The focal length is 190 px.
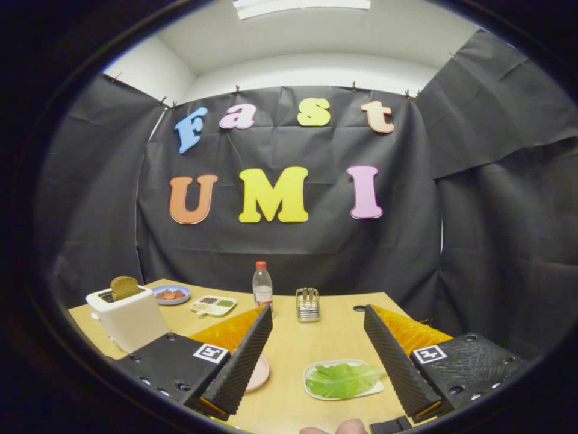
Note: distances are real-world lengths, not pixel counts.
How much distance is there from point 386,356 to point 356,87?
1.440 metres

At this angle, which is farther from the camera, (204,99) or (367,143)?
(204,99)

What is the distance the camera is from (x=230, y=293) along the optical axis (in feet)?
2.710

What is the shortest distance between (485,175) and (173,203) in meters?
1.562

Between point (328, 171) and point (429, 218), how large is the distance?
1.971 ft

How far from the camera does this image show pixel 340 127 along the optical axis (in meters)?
0.949

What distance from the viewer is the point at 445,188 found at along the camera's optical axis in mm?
734

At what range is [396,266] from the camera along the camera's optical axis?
851mm

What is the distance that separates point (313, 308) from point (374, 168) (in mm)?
804

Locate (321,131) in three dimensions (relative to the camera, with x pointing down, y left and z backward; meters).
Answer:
(-0.537, -0.159, -0.959)

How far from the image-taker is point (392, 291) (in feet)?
2.774

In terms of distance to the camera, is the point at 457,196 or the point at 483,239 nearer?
the point at 483,239

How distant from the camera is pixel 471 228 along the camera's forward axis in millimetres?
553

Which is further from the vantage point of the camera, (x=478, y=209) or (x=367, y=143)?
(x=367, y=143)

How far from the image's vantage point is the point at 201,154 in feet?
3.327

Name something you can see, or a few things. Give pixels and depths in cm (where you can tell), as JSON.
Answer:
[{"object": "red cap", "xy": [261, 265], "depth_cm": 58.4}, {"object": "small metal rack", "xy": [307, 304], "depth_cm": 57.1}, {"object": "white divided dish", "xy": [214, 305], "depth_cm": 62.7}, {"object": "table", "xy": [291, 349], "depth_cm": 38.5}, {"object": "white toaster", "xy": [127, 318]}, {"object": "white tray", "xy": [310, 368]}]

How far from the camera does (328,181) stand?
94.6cm

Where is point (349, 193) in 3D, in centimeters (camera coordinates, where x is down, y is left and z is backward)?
(-13.3, -29.5, -91.9)
